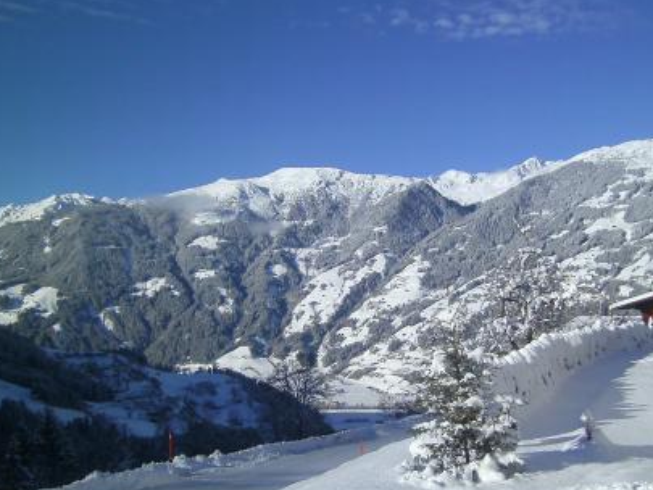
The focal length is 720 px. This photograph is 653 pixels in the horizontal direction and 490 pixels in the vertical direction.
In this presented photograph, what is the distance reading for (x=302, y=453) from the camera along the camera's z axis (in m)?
19.6

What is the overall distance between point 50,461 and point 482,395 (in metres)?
20.5

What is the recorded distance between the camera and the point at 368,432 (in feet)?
84.0

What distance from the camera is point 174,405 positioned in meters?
55.9

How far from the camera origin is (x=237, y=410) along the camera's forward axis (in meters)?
62.2

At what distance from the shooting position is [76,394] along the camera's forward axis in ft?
152

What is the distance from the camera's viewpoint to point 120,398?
52565 mm

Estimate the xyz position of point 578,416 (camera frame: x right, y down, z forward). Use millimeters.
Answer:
(4813, 3284, 13598)

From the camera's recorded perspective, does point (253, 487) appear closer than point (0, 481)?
Yes

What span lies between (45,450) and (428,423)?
2037cm

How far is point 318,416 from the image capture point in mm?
67718

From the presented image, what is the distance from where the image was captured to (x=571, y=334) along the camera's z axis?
867 inches

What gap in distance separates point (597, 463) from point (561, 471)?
66cm

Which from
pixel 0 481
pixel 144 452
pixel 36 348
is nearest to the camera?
pixel 0 481

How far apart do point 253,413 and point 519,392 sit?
50.2 metres

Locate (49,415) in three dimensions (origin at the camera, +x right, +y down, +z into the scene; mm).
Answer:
(-11336, 6970, 29601)

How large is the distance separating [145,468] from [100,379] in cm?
4322

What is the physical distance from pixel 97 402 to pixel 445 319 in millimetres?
41674

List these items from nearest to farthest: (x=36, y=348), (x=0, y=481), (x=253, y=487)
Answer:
1. (x=253, y=487)
2. (x=0, y=481)
3. (x=36, y=348)

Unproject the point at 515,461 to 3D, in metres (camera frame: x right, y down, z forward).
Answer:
(2.40, 2.76, 9.05)

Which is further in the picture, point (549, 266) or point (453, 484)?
point (549, 266)

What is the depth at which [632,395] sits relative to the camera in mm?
15700

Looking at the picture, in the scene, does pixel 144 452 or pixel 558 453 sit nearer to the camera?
pixel 558 453
